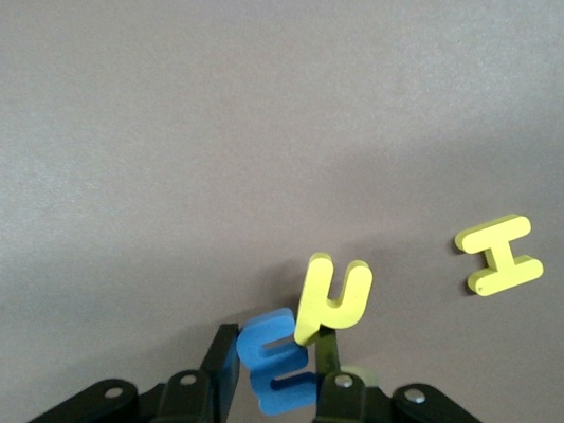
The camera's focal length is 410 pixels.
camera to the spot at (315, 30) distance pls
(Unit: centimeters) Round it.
17cm

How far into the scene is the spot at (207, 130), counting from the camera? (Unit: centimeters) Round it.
18cm

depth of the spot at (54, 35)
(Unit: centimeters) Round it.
18cm

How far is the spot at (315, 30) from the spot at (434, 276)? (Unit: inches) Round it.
5in

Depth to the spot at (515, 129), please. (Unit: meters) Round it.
0.18m

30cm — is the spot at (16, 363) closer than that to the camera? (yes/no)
yes

